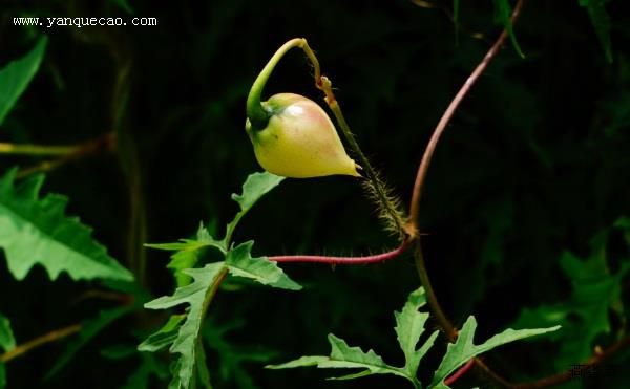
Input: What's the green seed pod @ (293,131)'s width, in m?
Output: 0.018m, roughly.
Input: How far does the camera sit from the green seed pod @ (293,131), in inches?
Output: Roughly 11.7in from the viewpoint.
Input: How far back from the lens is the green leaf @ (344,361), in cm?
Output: About 30.7cm.
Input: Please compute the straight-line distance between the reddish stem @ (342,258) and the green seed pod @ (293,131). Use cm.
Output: Roughly 3.7cm.
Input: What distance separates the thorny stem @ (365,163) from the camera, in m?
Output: It's roughly 0.305m from the lens.
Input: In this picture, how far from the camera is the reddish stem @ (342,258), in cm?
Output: 31.8cm.
